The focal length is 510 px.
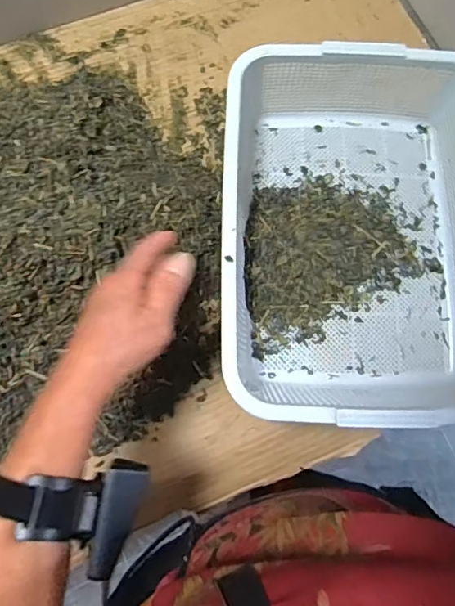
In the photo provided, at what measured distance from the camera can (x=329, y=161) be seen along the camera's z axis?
1.819 feet

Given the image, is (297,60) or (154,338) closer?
(154,338)

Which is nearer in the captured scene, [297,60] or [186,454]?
[297,60]

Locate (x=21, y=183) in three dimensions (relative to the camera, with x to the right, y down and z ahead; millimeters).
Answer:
(-212, -125, 517)

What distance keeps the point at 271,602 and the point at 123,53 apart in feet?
2.060

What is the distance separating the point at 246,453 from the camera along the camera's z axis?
0.565 m

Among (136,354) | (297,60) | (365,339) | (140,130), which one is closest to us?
(136,354)

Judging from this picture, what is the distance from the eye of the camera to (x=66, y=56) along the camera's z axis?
643 millimetres

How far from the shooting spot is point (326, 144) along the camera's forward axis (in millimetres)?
558

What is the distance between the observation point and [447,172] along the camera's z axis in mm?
543

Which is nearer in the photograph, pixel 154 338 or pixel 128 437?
pixel 154 338

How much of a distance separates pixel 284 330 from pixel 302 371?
4.4 centimetres

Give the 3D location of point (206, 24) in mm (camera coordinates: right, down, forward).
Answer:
(-29, -383, 653)

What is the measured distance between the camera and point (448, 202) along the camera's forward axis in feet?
1.784

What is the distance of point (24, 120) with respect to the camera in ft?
1.802

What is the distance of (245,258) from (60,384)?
236mm

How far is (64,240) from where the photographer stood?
1.671ft

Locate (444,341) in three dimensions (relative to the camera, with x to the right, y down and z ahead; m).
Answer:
(0.227, 0.038, 0.537)

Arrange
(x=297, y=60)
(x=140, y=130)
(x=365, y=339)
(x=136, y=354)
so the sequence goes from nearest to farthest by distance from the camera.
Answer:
(x=136, y=354)
(x=297, y=60)
(x=365, y=339)
(x=140, y=130)

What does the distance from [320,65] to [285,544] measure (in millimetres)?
425

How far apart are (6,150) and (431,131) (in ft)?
1.560

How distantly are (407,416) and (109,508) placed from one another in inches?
9.29

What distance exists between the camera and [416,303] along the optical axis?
1.763 ft
